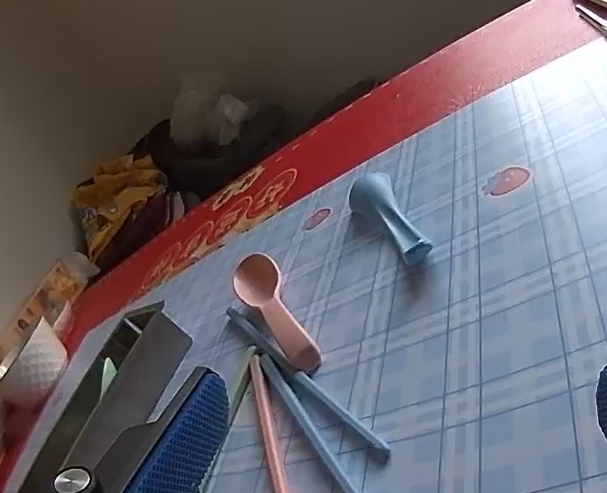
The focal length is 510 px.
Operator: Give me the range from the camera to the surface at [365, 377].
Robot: about 23.3 cm
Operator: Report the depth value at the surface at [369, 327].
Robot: about 26.0 cm
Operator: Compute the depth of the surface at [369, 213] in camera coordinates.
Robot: about 33.6 cm
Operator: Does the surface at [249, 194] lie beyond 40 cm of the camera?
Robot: yes
